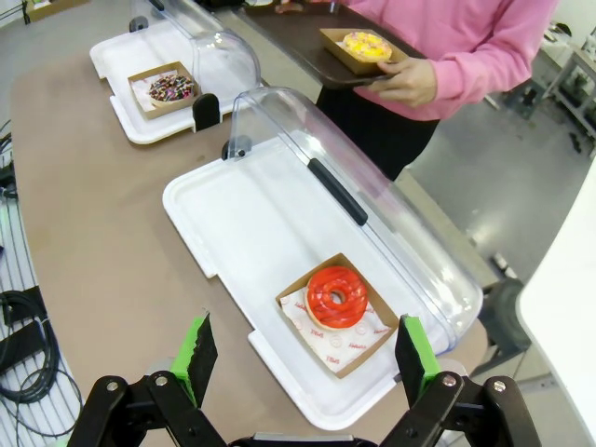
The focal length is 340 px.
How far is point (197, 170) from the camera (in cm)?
54.3
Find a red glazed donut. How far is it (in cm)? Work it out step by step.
Position in the image: (338, 279)
Opposite edges: (336, 266), (336, 329)
Size in the image = 329 - 266 = 63 px
Real size: about 9.1 cm
Depth = focal length * real size / size in the image = 340 * 9.1 / 63 = 49.1 cm
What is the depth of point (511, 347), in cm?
111.0
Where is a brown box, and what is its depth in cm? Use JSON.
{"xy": [384, 311], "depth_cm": 48.4}
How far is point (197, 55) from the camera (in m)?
0.496
